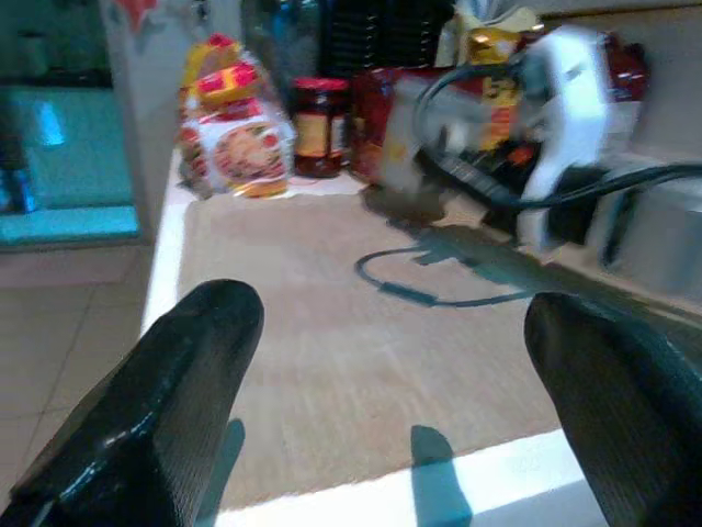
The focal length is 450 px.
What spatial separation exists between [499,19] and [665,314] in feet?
1.884

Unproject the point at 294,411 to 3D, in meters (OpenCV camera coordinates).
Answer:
(-0.025, 0.060, 0.182)

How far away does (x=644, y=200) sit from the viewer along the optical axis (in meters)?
0.207

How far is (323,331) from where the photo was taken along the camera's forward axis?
0.776 feet

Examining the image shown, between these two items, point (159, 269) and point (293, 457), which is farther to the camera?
point (159, 269)

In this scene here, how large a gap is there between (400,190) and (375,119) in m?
0.137

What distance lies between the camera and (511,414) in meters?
0.185

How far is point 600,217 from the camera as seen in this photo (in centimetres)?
22.5

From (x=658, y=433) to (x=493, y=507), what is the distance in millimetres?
105

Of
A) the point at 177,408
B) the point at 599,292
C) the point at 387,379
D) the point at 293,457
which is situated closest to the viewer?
the point at 177,408

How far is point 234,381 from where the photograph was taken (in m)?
0.089

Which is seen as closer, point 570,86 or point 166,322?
point 166,322

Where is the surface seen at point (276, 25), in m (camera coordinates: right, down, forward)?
(-0.090, -0.267, 0.501)

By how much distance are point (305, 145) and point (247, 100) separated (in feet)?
0.316

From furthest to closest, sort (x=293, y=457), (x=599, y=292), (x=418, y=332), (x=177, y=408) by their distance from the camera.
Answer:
(x=599, y=292), (x=418, y=332), (x=293, y=457), (x=177, y=408)

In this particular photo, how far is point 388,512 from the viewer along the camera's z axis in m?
0.141

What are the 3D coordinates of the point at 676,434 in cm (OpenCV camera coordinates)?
(4.2, 2.3, 5.9)

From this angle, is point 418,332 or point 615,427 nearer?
point 615,427

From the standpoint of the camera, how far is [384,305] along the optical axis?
264 millimetres

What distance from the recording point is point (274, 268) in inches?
11.85

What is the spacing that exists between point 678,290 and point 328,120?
38.6 centimetres

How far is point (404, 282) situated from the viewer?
0.292 meters
